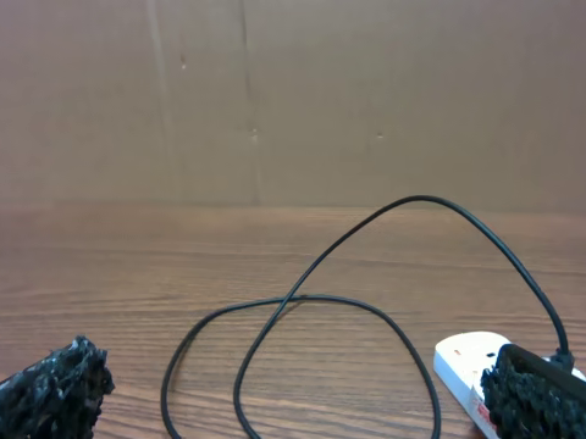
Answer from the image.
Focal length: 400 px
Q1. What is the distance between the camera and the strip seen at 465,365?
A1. 29.3 cm

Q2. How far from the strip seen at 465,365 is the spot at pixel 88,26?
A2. 66.7 cm

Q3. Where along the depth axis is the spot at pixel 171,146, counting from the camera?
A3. 65.0 cm

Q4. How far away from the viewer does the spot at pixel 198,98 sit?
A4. 61.1 cm

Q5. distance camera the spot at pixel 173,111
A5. 62.6 cm

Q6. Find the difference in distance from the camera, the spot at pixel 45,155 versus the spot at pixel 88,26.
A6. 9.9 cm

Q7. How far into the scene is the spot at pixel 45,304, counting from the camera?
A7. 43.8 cm

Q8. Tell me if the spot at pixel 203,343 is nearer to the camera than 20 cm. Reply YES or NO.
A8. NO

